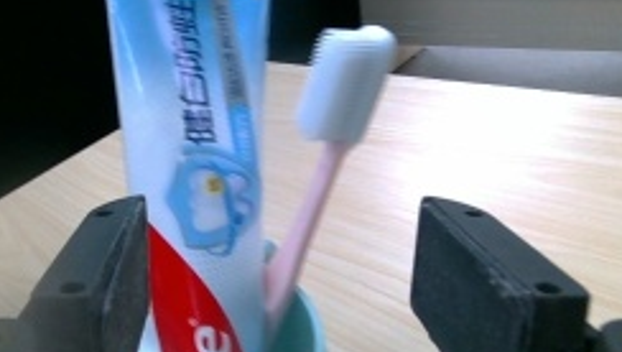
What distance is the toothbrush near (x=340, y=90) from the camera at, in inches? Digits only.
6.0
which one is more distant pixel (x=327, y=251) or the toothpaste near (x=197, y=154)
pixel (x=327, y=251)
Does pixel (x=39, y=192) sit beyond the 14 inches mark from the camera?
yes
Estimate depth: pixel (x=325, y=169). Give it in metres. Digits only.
0.164
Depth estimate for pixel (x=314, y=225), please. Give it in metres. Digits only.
0.169
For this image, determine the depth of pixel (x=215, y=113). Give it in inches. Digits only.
6.0
